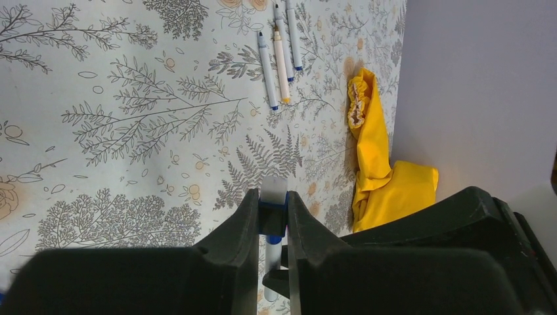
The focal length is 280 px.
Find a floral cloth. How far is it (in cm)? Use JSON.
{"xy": [144, 134], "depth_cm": 23.2}
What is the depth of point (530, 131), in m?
0.554
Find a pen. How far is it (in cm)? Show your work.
Pixel: (265, 62)
Edges: (259, 31), (275, 109)
Span in the image = sqrt((275 - 259)**2 + (109 - 31)**2) = 80 px
Physical span ~ 8.7 cm
Depth = focal length * physical span / span in the image = 280 * 8.7 / 80 = 30.4 cm
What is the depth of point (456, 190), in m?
0.655
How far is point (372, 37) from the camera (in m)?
0.520
